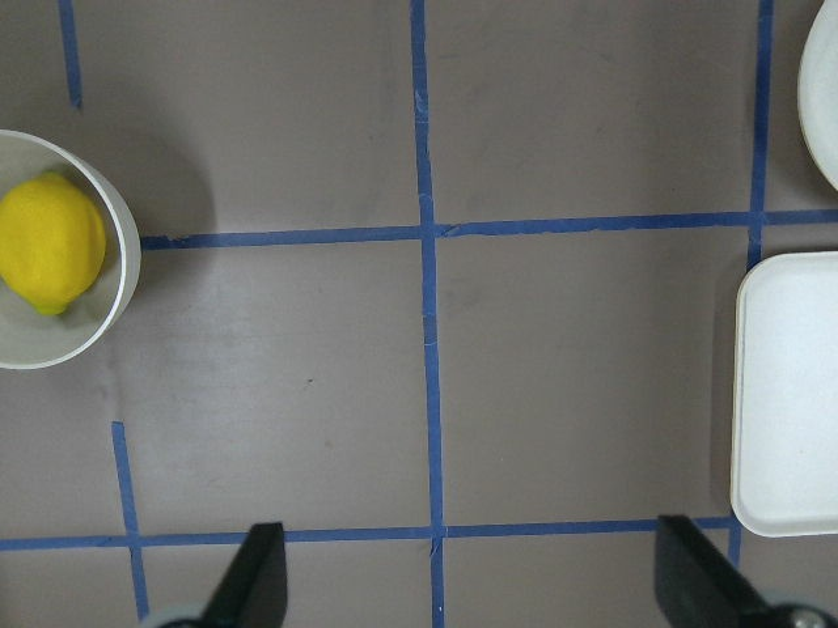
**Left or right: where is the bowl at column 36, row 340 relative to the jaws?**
left

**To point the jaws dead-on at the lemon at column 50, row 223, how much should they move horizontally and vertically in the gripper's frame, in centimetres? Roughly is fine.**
left by 25; up by 9

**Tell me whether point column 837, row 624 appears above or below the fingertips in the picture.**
below

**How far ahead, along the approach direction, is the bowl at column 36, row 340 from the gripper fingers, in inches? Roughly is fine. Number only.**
11

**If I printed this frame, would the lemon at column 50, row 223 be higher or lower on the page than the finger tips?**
higher

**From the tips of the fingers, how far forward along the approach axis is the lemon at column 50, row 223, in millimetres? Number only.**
241

